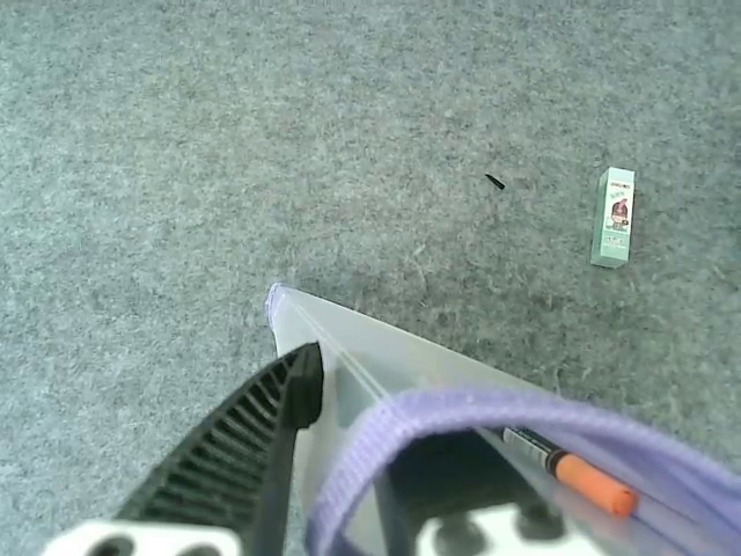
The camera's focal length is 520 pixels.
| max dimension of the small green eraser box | 0.054 metres |
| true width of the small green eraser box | 0.018 metres |
